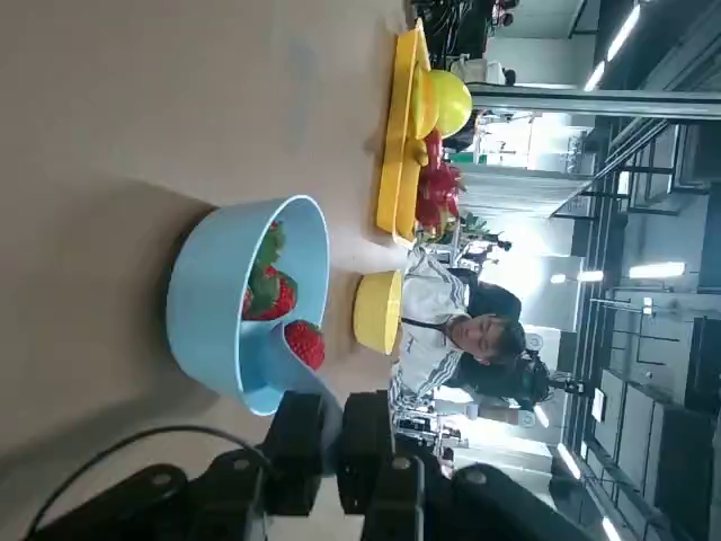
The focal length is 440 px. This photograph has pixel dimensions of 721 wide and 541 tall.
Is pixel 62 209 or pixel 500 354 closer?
pixel 62 209

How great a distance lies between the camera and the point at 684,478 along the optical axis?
460.4 centimetres

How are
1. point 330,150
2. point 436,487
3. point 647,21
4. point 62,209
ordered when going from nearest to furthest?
point 436,487, point 62,209, point 330,150, point 647,21

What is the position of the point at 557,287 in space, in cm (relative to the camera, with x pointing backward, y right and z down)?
(-620.8, 275.9, 18.4)

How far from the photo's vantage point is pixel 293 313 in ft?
0.96

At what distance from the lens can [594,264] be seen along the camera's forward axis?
20.041ft

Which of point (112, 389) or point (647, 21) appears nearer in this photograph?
point (112, 389)

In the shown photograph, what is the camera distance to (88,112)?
6.16 inches

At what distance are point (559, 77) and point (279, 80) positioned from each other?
638.4 centimetres

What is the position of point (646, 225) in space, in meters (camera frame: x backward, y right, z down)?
(-5.780, 3.772, -0.657)

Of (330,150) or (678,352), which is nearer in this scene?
(330,150)

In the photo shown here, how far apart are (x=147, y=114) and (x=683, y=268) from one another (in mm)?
4846

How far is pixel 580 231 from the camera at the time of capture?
6106 mm

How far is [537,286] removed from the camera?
6.24 meters

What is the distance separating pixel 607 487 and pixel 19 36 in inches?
268.10

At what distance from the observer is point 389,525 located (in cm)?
8.1

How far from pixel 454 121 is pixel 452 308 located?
42.45 inches

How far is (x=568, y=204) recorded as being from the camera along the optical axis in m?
6.10

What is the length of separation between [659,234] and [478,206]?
7.623ft

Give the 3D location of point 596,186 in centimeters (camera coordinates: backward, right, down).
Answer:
(-598.7, 321.5, -122.5)

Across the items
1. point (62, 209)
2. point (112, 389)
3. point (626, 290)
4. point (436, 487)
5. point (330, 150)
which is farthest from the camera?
point (626, 290)

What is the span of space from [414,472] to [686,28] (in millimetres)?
6032

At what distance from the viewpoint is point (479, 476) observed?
0.10m
